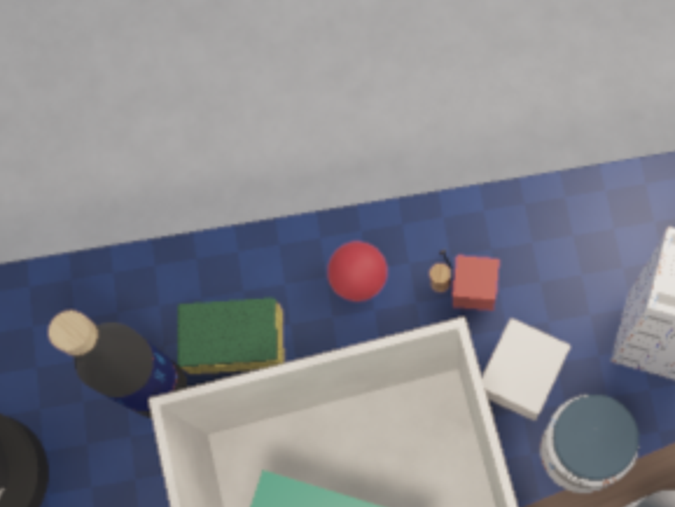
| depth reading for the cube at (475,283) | 0.971 m. |
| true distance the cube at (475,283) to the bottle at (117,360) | 0.334 m. |
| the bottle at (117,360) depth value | 0.852 m. |
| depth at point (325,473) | 0.967 m. |
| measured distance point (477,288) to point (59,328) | 0.381 m. |
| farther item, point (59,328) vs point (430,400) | Point (430,400). |
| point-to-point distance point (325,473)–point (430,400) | 0.121 m. |
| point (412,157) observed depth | 1.934 m. |
